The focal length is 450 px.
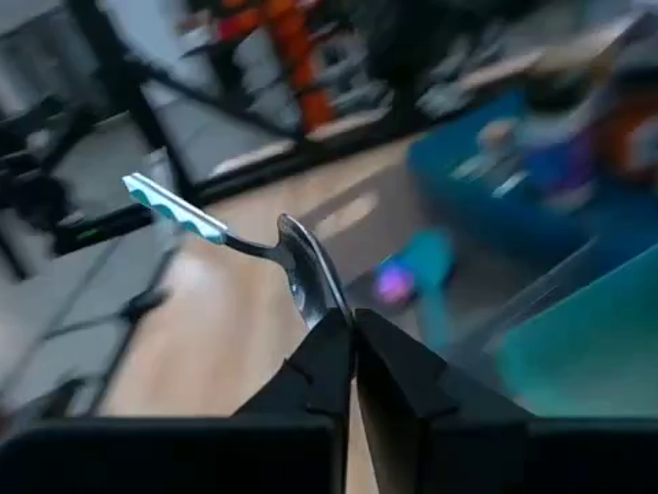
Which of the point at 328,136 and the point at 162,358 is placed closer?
the point at 162,358

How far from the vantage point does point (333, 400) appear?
6.3 cm

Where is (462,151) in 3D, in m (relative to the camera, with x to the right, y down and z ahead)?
(0.137, -0.098, 0.465)

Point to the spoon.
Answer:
(232, 244)

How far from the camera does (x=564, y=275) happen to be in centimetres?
23.9

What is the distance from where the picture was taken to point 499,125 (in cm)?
43.3

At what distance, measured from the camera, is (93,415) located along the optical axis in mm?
370

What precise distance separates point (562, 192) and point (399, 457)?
0.363m

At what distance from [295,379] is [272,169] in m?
0.623

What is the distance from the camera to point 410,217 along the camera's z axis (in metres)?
0.412

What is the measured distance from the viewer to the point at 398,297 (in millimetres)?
365

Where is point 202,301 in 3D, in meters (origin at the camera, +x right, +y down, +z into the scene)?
(-0.136, 0.058, 0.468)

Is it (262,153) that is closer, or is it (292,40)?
(262,153)

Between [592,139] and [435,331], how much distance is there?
0.705ft

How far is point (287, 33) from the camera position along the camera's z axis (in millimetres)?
2376

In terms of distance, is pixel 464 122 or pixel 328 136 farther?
pixel 328 136

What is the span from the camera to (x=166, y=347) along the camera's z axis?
42.1cm

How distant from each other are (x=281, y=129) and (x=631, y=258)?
48.7 cm
